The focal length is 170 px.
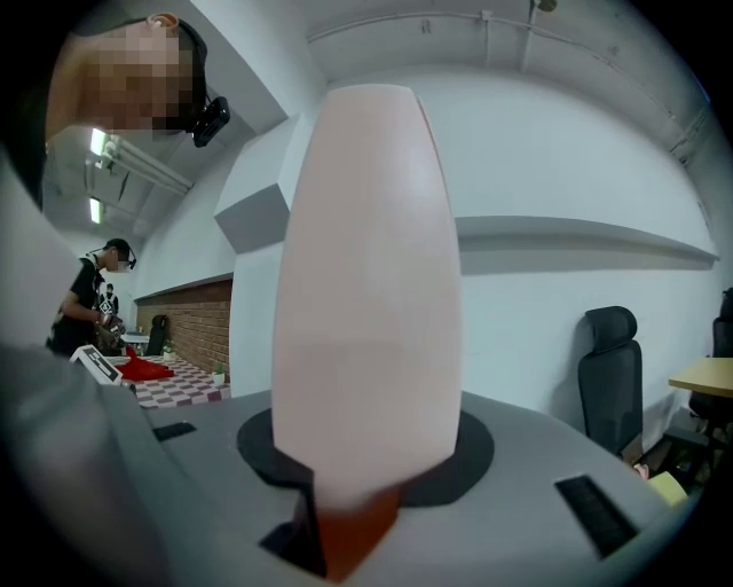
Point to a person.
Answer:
(93, 304)

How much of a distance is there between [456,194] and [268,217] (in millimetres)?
670

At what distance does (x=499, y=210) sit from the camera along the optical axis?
43.5cm

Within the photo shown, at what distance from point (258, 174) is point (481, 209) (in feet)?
2.654

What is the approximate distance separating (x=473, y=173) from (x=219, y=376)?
162.0 centimetres

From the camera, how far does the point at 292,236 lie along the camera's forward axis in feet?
0.188

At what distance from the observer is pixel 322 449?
0.043 meters

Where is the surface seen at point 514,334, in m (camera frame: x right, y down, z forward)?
(0.533, 0.155, 0.503)

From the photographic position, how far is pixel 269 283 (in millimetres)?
618

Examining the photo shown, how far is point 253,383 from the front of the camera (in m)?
0.576

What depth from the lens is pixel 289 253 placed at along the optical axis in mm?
56

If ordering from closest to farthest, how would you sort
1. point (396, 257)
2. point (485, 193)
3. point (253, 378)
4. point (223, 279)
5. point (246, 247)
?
point (396, 257) < point (485, 193) < point (253, 378) < point (246, 247) < point (223, 279)

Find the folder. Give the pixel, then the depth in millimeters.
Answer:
(369, 288), 53 millimeters

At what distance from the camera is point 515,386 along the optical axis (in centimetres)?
46.6

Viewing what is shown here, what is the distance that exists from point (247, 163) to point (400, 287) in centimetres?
97.0

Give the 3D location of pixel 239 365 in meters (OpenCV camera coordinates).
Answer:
(-0.546, 0.318, 0.613)

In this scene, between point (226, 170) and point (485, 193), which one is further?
point (226, 170)

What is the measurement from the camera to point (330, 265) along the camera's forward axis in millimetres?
55

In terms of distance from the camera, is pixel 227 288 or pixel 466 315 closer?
pixel 466 315
